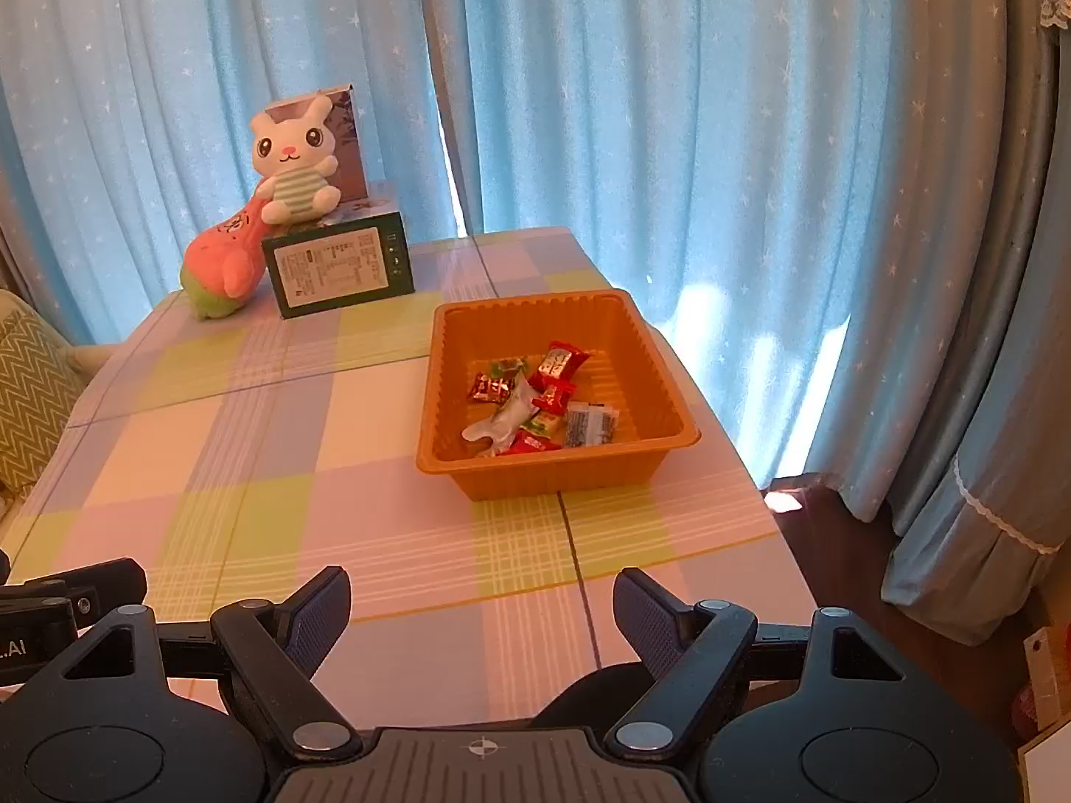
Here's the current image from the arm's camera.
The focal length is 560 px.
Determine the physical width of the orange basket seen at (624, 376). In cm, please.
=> Around 21.6 cm, I'd say.
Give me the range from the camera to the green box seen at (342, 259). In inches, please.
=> About 29.2 in from the camera.
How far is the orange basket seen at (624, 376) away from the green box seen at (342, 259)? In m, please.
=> About 0.437 m apart.
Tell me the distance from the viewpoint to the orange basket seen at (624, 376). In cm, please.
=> 55.5 cm, roughly.
